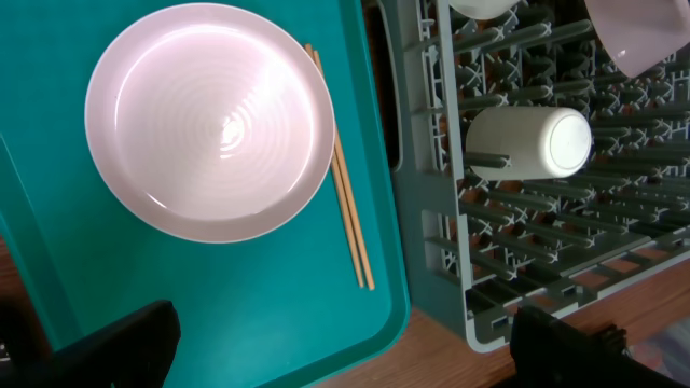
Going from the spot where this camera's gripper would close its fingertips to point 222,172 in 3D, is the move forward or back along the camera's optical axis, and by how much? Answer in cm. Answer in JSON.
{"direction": "forward", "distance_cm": 20.1}

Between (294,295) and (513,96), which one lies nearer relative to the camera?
(294,295)

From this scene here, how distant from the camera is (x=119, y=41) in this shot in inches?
9.58

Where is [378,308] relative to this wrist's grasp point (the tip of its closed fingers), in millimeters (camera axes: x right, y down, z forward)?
(36, 88, 283)

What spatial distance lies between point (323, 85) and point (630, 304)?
0.591m

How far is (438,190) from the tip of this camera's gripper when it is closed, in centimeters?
21.7

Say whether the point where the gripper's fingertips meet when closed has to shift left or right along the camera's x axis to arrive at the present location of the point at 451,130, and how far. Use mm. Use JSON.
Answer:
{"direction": "right", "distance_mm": 79}

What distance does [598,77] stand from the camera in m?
0.419

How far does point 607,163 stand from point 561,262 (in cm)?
16.0

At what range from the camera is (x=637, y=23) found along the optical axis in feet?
0.959

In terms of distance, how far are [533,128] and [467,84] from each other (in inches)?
3.96

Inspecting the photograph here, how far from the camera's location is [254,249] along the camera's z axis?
1.051 feet

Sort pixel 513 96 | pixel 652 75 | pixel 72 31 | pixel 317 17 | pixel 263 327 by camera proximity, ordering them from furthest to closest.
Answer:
pixel 652 75 > pixel 513 96 > pixel 263 327 > pixel 317 17 > pixel 72 31

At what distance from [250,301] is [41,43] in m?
0.255

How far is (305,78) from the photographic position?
0.301 meters

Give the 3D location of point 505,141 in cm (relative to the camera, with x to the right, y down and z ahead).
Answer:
(14.0, -4.7, 30.7)

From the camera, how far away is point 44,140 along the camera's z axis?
254 millimetres

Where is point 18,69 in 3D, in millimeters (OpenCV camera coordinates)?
(-229, -88, 243)

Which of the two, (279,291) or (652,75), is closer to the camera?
(279,291)

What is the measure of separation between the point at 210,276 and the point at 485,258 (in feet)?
0.953

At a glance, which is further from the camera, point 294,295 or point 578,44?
point 578,44

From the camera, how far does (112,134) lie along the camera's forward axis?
260 millimetres

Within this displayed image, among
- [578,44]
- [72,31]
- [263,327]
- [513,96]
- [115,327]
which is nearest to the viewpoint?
[115,327]

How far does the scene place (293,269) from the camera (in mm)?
337

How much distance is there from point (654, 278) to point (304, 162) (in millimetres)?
612

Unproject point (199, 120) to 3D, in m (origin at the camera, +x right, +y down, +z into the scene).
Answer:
(-0.119, -0.062, 0.285)

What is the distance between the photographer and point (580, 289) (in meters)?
0.364
